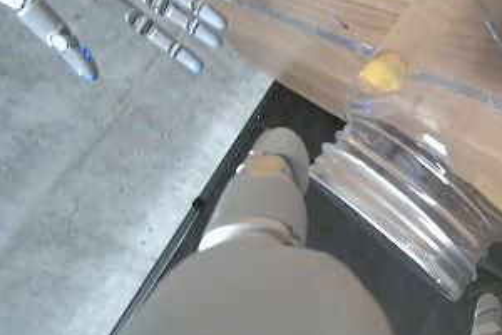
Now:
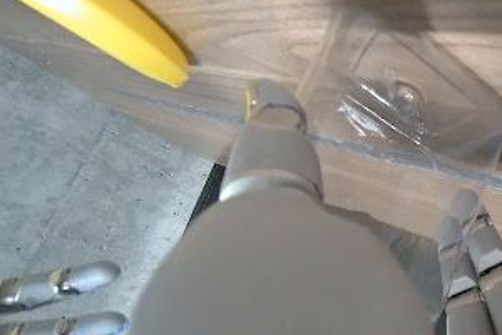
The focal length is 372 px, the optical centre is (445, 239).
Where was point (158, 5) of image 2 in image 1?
out of view
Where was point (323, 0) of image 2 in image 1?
out of view
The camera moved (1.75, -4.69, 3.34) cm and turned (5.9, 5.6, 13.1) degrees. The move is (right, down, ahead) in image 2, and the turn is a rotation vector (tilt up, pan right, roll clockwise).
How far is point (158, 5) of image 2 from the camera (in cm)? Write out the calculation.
In image 1: out of view, so can't triangulate
Depth by eye ≈ 19.5 cm
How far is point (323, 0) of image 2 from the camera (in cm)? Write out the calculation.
In image 1: out of view, so can't triangulate
Depth by eye ≈ 13.9 cm
